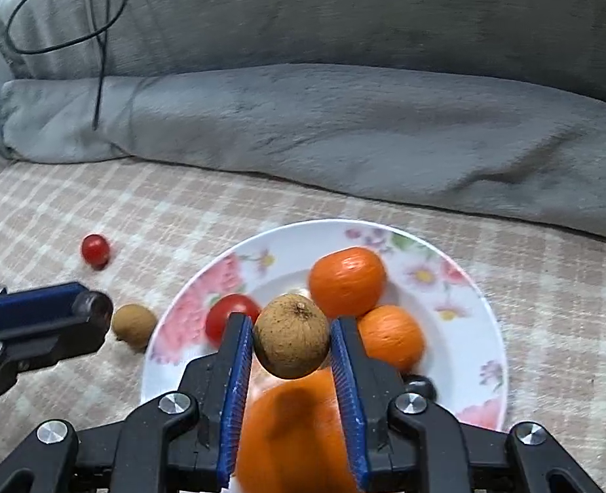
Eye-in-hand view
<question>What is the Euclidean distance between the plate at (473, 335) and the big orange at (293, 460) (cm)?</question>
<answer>10.7 cm.</answer>
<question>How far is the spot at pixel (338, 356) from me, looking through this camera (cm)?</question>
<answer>10.5 cm.</answer>
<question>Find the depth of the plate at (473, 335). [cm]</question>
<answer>18.2 cm.</answer>
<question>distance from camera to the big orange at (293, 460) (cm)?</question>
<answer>12.7 cm.</answer>
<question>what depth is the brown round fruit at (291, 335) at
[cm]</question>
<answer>11.7 cm.</answer>
